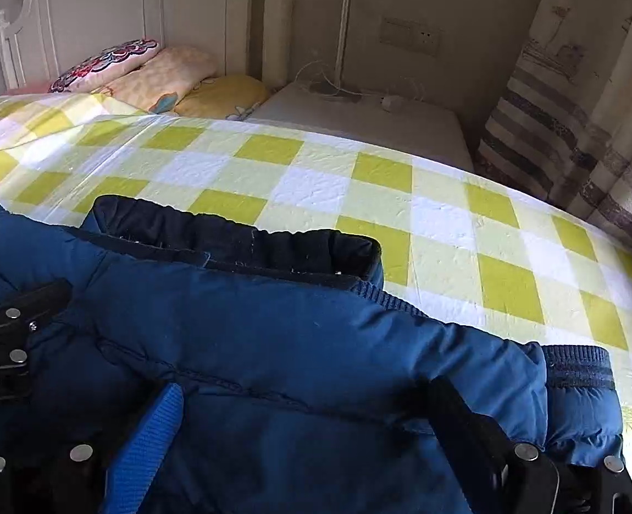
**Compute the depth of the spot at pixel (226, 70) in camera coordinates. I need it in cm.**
approximately 96.6 centimetres

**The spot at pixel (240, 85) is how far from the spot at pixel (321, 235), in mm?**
approximately 861 millimetres

